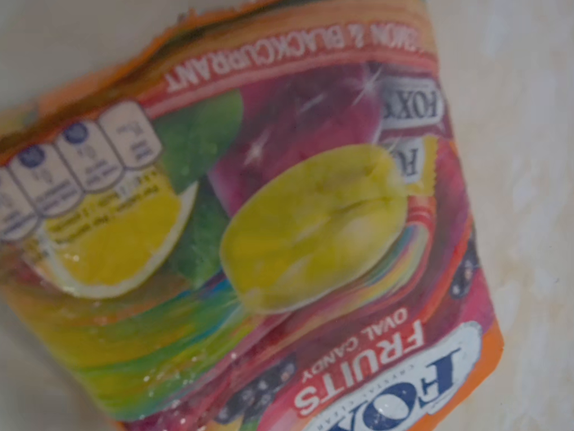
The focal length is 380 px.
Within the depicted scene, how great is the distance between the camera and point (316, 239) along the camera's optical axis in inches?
3.44

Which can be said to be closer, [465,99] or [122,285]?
[122,285]

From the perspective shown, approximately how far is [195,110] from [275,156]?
0.061ft

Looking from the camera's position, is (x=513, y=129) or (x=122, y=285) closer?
(x=122, y=285)

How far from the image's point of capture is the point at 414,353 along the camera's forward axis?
11.5cm

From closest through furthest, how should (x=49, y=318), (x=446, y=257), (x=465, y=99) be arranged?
(x=49, y=318) → (x=446, y=257) → (x=465, y=99)

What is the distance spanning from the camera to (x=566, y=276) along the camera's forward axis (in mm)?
203

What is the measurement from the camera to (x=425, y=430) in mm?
136

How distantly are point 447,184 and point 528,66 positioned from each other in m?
0.085

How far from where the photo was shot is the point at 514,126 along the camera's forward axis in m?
0.166

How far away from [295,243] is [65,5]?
68mm

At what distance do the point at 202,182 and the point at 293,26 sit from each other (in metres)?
0.039

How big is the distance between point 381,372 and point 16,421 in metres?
0.099

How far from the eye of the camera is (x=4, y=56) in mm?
78

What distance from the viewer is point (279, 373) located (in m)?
0.091

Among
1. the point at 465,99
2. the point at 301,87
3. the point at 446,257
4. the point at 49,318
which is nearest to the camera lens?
the point at 49,318

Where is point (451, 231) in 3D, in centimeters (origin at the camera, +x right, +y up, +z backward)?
(4.7, -0.5, -11.5)

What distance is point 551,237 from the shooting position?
19.1cm

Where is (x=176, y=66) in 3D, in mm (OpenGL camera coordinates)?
(-23, 27, -80)

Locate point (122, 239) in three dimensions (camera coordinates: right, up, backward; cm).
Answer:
(-3.2, -0.5, -7.2)

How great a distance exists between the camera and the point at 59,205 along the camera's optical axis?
6.8 cm

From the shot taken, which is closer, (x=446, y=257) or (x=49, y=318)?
(x=49, y=318)

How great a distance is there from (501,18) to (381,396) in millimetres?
132
